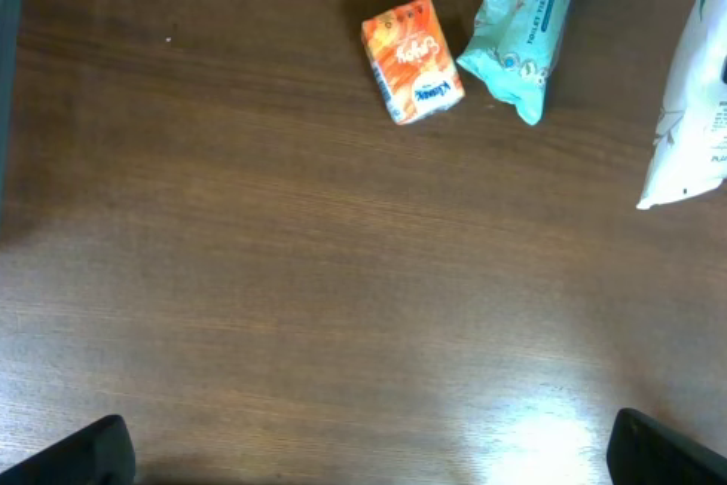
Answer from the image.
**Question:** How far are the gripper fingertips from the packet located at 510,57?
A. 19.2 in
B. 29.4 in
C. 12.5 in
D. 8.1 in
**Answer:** C.

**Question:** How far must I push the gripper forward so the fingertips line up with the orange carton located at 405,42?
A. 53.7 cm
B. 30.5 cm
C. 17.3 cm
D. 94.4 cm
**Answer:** B.

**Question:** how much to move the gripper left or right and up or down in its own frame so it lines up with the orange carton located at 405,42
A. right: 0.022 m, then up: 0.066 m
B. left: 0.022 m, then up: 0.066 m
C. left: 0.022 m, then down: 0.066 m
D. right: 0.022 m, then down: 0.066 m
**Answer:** A.

